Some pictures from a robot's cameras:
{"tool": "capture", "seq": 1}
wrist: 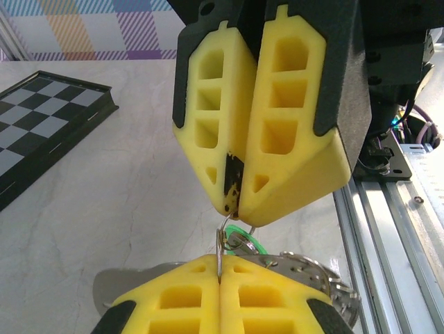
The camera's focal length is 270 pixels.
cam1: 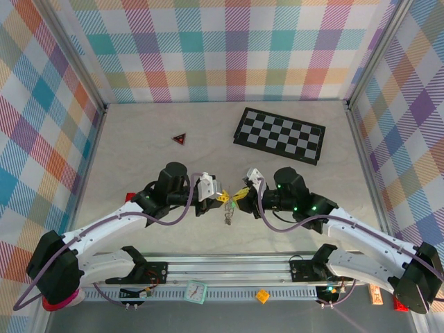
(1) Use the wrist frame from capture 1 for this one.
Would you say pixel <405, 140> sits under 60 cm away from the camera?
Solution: Yes
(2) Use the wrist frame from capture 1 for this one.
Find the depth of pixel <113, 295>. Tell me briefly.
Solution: Estimated at 27.1 cm.
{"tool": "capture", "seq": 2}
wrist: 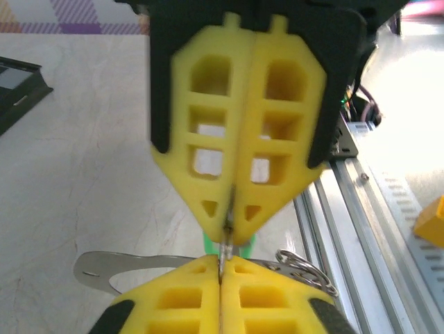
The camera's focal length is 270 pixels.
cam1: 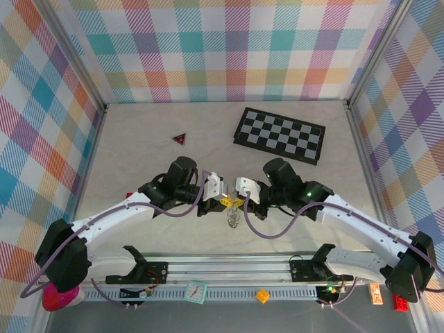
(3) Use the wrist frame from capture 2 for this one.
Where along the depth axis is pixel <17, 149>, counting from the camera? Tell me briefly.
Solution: It's about 35.2 cm away.
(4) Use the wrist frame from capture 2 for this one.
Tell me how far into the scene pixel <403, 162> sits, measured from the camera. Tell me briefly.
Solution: About 36.3 cm.
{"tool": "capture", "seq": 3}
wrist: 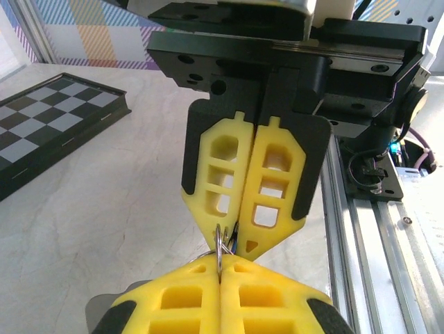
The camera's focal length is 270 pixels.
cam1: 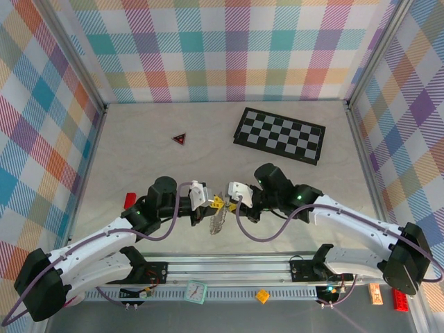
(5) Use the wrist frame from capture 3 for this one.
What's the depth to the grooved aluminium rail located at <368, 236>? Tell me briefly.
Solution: Around 31.6 cm.
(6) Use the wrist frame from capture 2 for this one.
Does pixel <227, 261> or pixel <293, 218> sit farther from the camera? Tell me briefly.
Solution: My answer is pixel <293, 218>.
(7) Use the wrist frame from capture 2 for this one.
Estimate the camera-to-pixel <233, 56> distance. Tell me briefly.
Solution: It's roughly 6.8 cm from the lens.
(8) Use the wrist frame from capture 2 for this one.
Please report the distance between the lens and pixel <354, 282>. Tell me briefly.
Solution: I'd say 26.4 cm.
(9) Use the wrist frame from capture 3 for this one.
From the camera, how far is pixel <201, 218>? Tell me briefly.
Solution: That's 11.5 cm.
